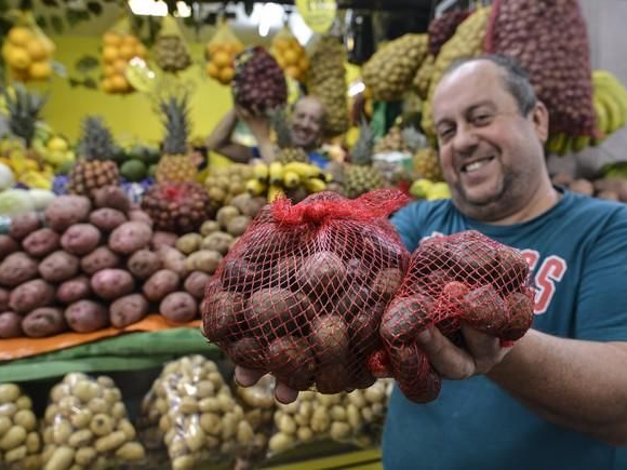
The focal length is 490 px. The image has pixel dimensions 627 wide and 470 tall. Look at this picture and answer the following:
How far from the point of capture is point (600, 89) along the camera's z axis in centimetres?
281

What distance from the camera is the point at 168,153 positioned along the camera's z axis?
305 cm

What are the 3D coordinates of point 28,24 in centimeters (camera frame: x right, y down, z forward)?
(-223, -165, 384)

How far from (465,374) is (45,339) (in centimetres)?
200

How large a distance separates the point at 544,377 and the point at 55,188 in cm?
288

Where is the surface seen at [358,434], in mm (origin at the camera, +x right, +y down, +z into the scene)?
(212, 943, 2314)

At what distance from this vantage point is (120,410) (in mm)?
2084

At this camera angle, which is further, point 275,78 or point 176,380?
point 275,78

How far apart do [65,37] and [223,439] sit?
1048cm

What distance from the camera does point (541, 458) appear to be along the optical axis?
4.58ft

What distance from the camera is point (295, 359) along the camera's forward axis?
2.77 ft

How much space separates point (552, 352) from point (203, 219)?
2046 mm

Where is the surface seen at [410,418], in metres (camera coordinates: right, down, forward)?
(0.32, 0.61, 1.62)

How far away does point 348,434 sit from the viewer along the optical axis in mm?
2257

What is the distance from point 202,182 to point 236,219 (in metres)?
0.75

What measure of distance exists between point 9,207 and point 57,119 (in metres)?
8.77

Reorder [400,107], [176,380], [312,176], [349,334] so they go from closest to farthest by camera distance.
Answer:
[349,334] → [176,380] → [312,176] → [400,107]

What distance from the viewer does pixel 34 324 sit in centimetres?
217

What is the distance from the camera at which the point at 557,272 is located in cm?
148

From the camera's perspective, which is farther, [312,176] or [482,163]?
[312,176]

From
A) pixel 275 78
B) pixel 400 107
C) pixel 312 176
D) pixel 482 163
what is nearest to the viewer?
pixel 482 163

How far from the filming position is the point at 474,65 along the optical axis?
66.6 inches

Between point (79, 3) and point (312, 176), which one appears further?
point (79, 3)
